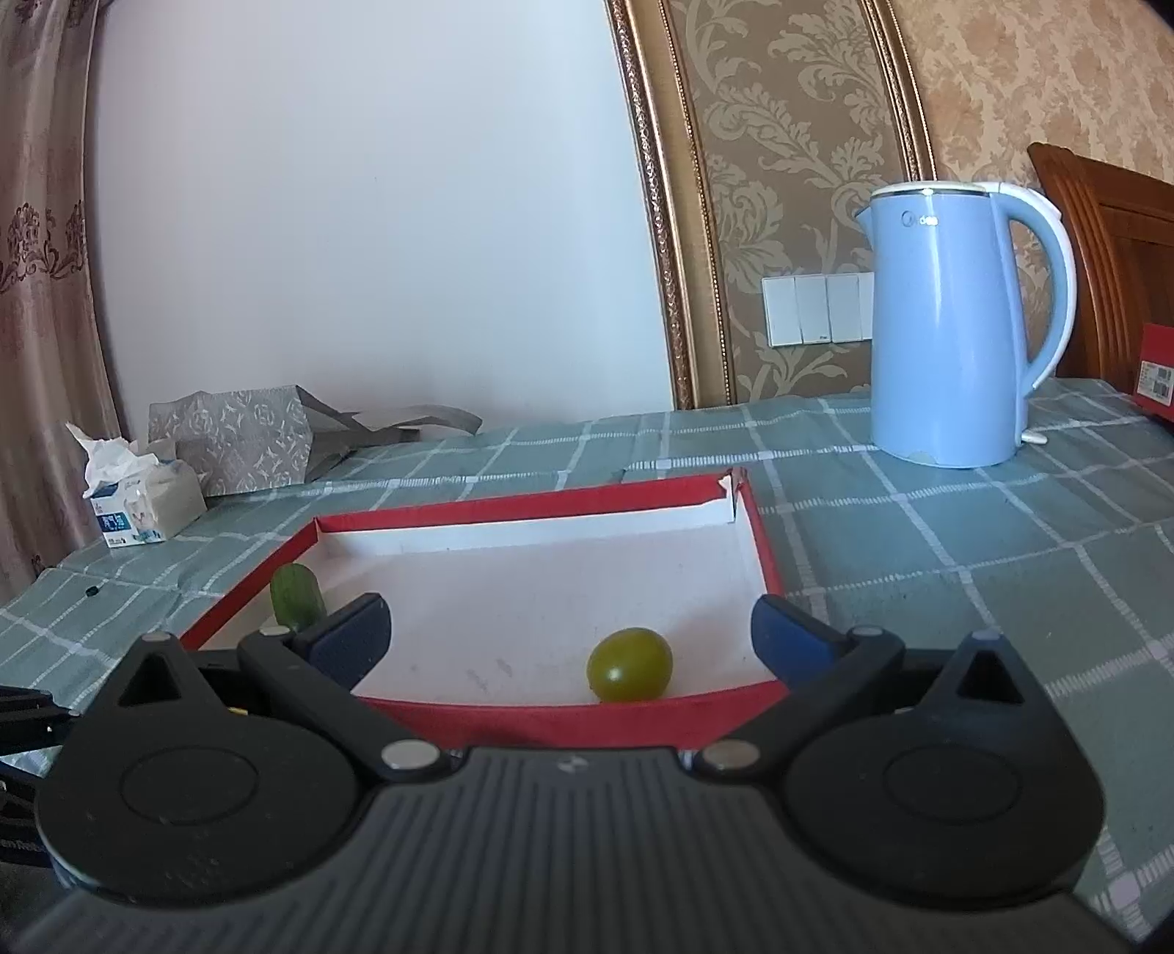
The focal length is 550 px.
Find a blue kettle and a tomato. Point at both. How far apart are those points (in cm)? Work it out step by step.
Blue kettle: pixel (961, 323), depth ≈ 34.0 cm
Tomato: pixel (630, 664), depth ≈ 20.1 cm
Difference in the image plane ≈ 34.2 cm
Depth difference = 34.0 - 20.1 = 13.9 cm
Total distance = √(difference in the image plane² + depth difference²) = √(34.2² + 13.9²) = 36.9 cm
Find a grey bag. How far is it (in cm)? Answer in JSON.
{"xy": [235, 440], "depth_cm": 58.6}
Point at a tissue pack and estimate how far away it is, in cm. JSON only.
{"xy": [139, 499], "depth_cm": 47.4}
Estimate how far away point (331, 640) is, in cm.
9.8
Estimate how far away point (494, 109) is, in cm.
69.5
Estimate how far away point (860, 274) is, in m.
0.608
